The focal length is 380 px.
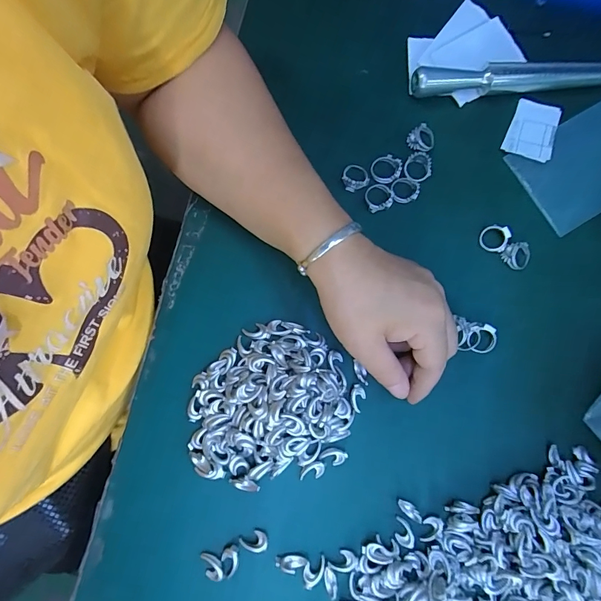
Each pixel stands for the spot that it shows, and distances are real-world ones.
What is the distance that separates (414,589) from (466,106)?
370 mm

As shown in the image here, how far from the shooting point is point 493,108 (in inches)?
12.54

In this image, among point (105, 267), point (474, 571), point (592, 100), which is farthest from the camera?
point (592, 100)

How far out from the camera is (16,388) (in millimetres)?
175

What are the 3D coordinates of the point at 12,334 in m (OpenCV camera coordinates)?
(-0.129, 0.015, 0.169)

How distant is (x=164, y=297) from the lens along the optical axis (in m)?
0.289

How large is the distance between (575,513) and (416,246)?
0.707 feet

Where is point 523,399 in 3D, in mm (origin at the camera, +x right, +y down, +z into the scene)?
(169, 75, 286)

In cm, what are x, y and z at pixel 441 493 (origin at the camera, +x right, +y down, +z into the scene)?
(10.2, 13.9, 27.3)

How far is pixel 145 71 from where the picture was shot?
0.226 m

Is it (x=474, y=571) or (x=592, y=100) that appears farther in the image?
(x=592, y=100)

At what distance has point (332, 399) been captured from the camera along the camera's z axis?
0.271 meters

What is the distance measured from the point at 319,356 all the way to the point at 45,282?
0.176 metres

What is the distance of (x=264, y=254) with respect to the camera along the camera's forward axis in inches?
11.44

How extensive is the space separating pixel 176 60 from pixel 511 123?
26.3cm

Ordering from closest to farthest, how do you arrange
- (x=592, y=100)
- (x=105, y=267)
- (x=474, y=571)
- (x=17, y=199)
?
(x=17, y=199) → (x=105, y=267) → (x=474, y=571) → (x=592, y=100)

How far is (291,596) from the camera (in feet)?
0.839

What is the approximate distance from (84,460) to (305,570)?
180 millimetres

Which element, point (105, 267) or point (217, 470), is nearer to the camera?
point (105, 267)

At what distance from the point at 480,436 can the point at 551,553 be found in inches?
3.11

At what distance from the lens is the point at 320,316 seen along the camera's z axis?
11.20 inches

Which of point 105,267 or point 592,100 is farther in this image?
point 592,100

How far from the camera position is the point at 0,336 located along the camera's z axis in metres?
0.163
